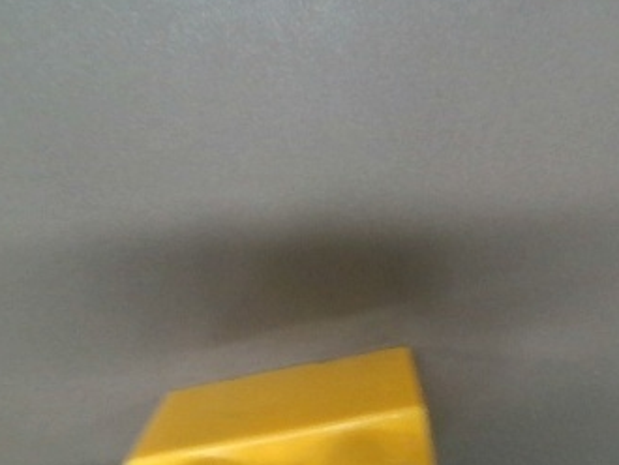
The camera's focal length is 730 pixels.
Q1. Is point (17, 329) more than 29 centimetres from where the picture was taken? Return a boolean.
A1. false

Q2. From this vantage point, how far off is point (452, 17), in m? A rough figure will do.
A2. 0.16 metres

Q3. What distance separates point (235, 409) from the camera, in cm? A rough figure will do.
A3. 16 centimetres

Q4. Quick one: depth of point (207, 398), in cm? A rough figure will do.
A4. 17 centimetres

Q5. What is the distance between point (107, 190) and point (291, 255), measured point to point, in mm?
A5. 45 millimetres

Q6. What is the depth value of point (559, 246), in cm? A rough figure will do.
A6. 17 centimetres

